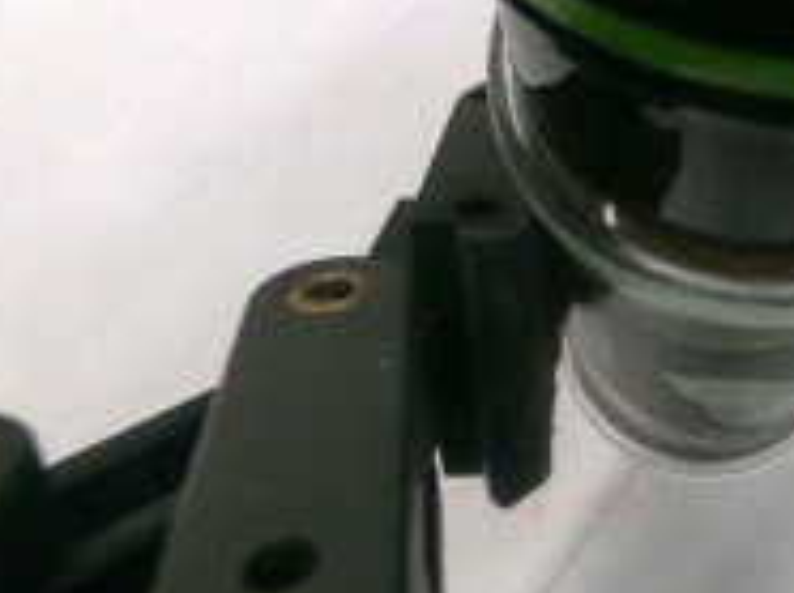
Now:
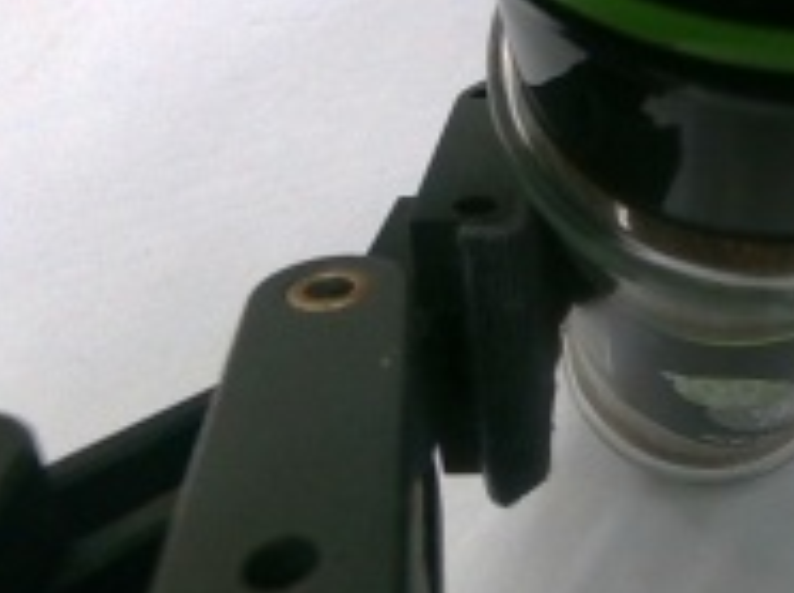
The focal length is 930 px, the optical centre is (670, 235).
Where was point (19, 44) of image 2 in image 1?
out of view
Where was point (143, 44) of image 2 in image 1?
out of view
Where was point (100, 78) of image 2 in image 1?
out of view
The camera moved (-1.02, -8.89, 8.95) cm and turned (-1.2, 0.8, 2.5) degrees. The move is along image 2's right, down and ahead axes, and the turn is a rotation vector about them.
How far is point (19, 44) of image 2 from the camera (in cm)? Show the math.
In image 1: out of view, so can't triangulate
Depth by eye: about 16.5 cm
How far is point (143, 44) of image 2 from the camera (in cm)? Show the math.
In image 1: out of view, so can't triangulate
Depth by eye: about 16.6 cm
